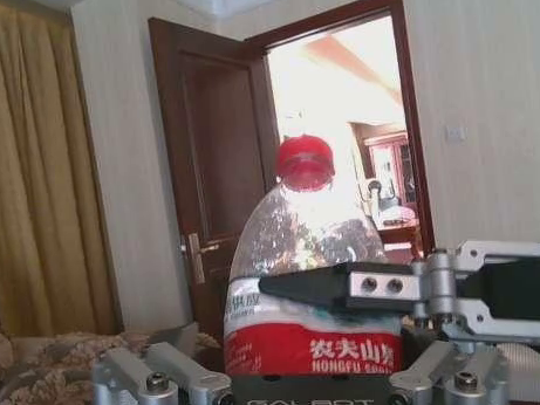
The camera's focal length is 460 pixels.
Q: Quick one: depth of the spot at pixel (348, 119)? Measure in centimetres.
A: 263.0cm
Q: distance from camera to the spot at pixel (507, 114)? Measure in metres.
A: 2.183m
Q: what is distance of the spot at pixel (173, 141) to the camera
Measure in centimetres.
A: 214.0cm
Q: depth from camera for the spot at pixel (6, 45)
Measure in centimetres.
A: 254.3cm
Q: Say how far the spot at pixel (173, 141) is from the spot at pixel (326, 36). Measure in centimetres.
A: 111.1cm
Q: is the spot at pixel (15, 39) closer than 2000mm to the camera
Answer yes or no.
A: no
